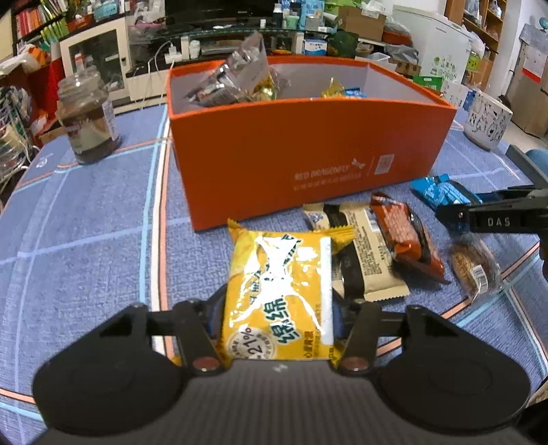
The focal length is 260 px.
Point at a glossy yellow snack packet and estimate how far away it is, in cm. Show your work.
Pixel: (279, 298)
Edges: (227, 289), (331, 298)
Size in the image = sqrt((331 - 227)**2 + (298 - 289)**2) = 104 px
Physical size ~ 5.1 cm
Depth = focal length * physical size / size in the image = 260 * 5.1 / 104 = 12.8 cm
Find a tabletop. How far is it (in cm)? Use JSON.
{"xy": [86, 246], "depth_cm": 18.8}
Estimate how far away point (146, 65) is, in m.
1.086
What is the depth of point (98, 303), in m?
0.155
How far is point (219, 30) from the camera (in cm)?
111.6
